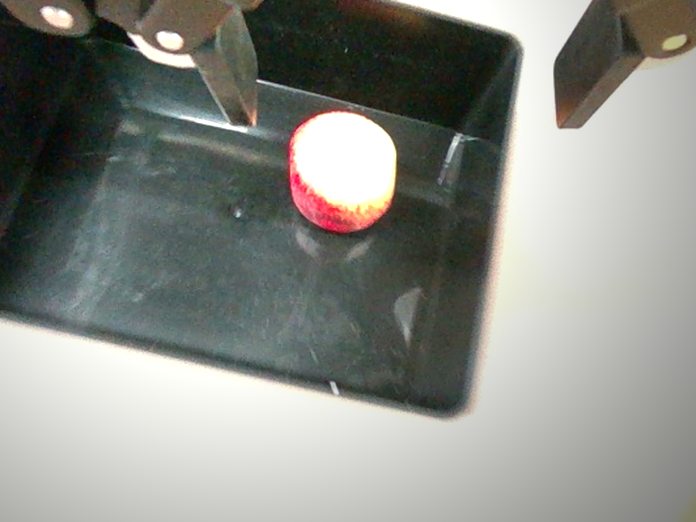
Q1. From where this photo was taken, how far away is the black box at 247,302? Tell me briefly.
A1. The distance from the camera to the black box at 247,302 is 34.4 cm.

